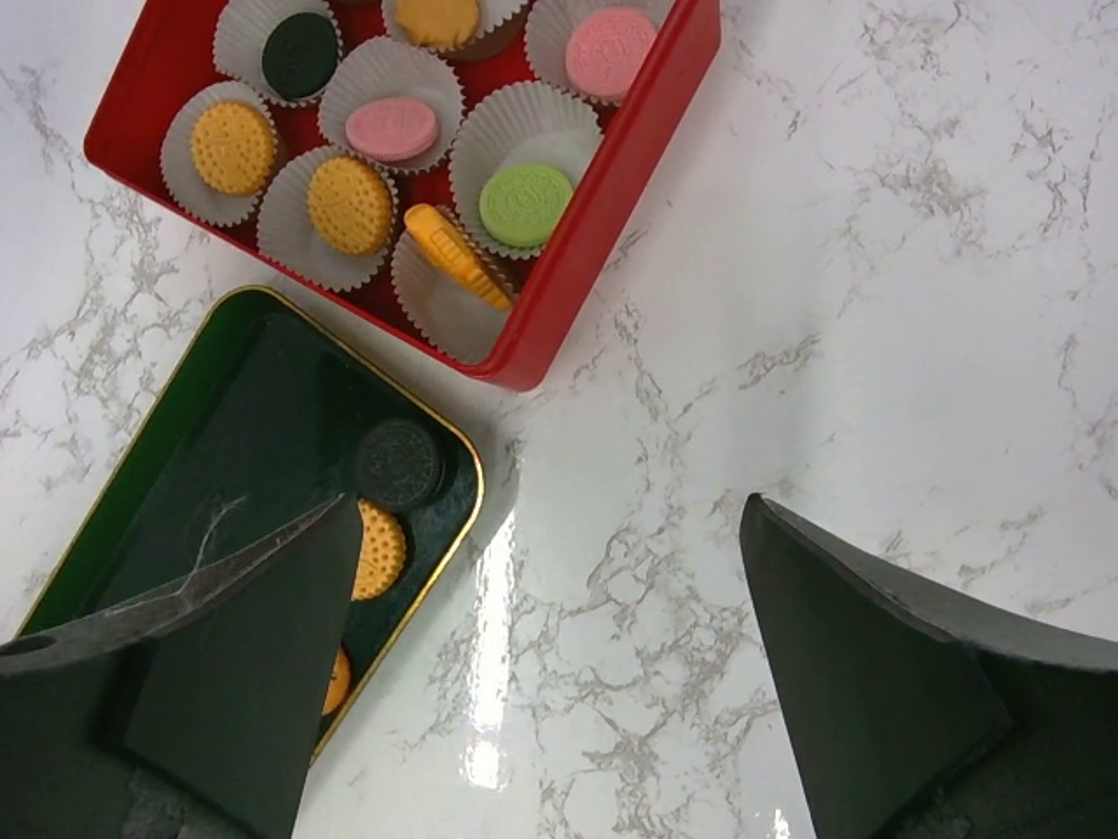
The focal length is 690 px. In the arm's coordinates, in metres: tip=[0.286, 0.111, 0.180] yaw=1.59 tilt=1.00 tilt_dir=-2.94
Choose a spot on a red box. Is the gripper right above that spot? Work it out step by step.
Red box: at (165, 69)
Spot straight below the gripper: (652, 504)
Gap right in the picture ≈ -0.236 m
Gap up in the picture ≈ 0.222 m
Picture right, in the arm's axes = (cos(yaw), sin(yaw)) = (cos(1.59), sin(1.59)) = (-0.019, 1.000)
Picture up, in the arm's axes = (-sin(yaw), cos(yaw)) = (-1.000, -0.019)
Move = gap right × picture right + gap up × picture up = -0.236 × (-0.019, 1.000) + 0.222 × (-1.000, -0.019) = (-0.218, -0.240) m
New position = tip + move = (0.286, 0.111) + (-0.218, -0.240) = (0.068, -0.129) m
Length of the move = √((-0.218)² + (-0.240)²) = 0.324 m
Lined up (within 0.02 m)? 0.324 ≥ 0.02, so no
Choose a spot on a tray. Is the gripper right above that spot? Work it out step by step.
Tray: at (266, 409)
Spot straight below the gripper: (652, 504)
Gap right in the picture ≈ -0.203 m
Gap up in the picture ≈ 0.051 m
Picture right, in the arm's axes = (cos(yaw), sin(yaw)) = (cos(1.59), sin(1.59)) = (-0.019, 1.000)
Picture up, in the arm's axes = (-sin(yaw), cos(yaw)) = (-1.000, -0.019)
Move = gap right × picture right + gap up × picture up = -0.203 × (-0.019, 1.000) + 0.051 × (-1.000, -0.019) = (-0.047, -0.204) m
New position = tip + move = (0.286, 0.111) + (-0.047, -0.204) = (0.239, -0.093) m
Length of the move = √((-0.047)² + (-0.204)²) = 0.209 m
Lined up (within 0.02 m)? 0.209 ≥ 0.02, so no
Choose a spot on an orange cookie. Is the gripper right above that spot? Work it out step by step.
Orange cookie: at (381, 546)
Spot straight below the gripper: (652, 504)
Gap right in the picture ≈ -0.127 m
Gap up in the picture ≈ -0.020 m
Picture right, in the arm's axes = (cos(yaw), sin(yaw)) = (cos(1.59), sin(1.59)) = (-0.019, 1.000)
Picture up, in the arm's axes = (-sin(yaw), cos(yaw)) = (-1.000, -0.019)
Move = gap right × picture right + gap up × picture up = -0.127 × (-0.019, 1.000) + (-0.020) × (-1.000, -0.019) = (0.022, -0.127) m
New position = tip + move = (0.286, 0.111) + (0.022, -0.127) = (0.308, -0.016) m
Length of the move = √(0.022² + (-0.127)²) = 0.129 m
Lined up (within 0.02 m)? 0.129 ≥ 0.02, so no
